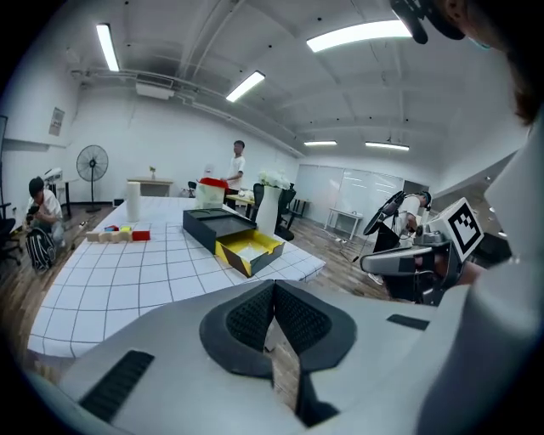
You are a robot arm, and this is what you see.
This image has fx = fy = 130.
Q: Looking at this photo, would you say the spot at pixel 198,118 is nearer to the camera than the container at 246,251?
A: no
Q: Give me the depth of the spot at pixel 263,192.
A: approx. 186 cm
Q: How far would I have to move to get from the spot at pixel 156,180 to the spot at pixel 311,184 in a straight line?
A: approx. 536 cm
